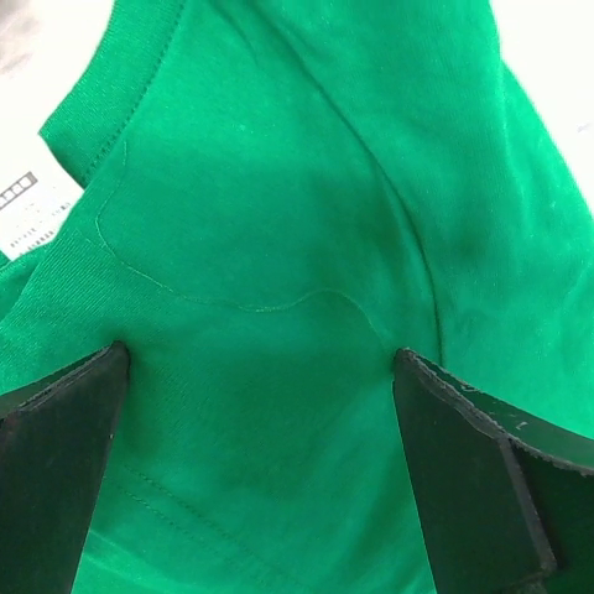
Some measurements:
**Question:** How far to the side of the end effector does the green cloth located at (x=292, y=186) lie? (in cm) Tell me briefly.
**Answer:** Just about 1.0 centimeters right.

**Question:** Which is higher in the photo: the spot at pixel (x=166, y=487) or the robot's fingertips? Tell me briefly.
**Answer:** The robot's fingertips are higher in the photo.

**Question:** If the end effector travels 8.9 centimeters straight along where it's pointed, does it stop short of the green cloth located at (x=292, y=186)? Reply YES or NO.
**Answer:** NO

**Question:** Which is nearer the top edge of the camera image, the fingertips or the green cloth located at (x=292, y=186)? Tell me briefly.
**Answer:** The green cloth located at (x=292, y=186) is nearer the top of the camera image than the fingertips.

